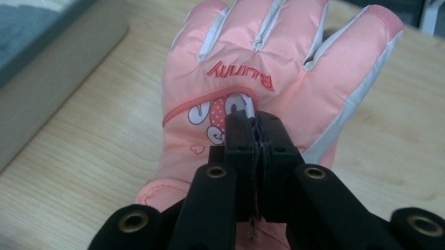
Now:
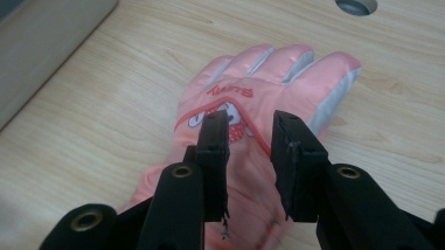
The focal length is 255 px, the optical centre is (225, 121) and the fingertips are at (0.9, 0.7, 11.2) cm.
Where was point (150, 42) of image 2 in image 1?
[158, 69]
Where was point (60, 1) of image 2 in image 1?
[83, 34]
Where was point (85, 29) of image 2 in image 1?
[100, 56]
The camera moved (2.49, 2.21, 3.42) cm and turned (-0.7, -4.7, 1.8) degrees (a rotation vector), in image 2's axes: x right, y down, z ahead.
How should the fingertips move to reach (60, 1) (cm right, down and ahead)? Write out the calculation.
Match in image 1: (83, 34)
Lens distortion: small
Without the rotation = (83, 34) rotated by (0.7, 4.7, -1.8) degrees = (106, 38)
Disparity in x = 106 - 60 = 46 px
Pixels from centre = 106 - 225 = -119 px
Depth = (focal length * move right - pixels from centre * move ahead) / disparity = (255 * 2.49 - (-119) * 3.42) / 46 = (634.95 - (-406.98)) / 46 = 1041.93 / 46 = 22.7 cm
Right of the camera ~ -14.9 cm
Down from the camera ~ -10.7 cm
Offset = (right, down, depth) - fingertips = (-14.9, -10.7, 22.7) - (0.9, 0.7, 11.2) = (-15.8, -11.4, 11.5) cm
Between the fingers? no
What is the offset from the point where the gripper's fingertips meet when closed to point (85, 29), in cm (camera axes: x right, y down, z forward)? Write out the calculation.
Match in image 1: (100, 56)
Lens distortion: small
Without the rotation = (100, 56) rotated by (0.7, 4.7, -1.8) degrees = (123, 59)
Disparity in x = 123 - 85 = 38 px
Pixels from centre = 123 - 225 = -102 px
Depth = (focal length * move right - pixels from centre * move ahead) / disparity = (255 * 2.49 - (-102) * 3.42) / 38 = (634.95 - (-348.84)) / 38 = 983.79 / 38 = 25.9 cm
Right of the camera = (x - centre x) * depth / focal length = (85 - 225) * 25.9 / 255 = -14.2 cm
Down from the camera = (y - centre y) * depth / focal length = (29 - 121) * 25.9 / 255 = -9.3 cm
Offset = (right, down, depth) - fingertips = (-14.2, -9.3, 25.9) - (0.9, 0.7, 11.2) = (-15.1, -10.0, 14.7) cm
Between the fingers? no
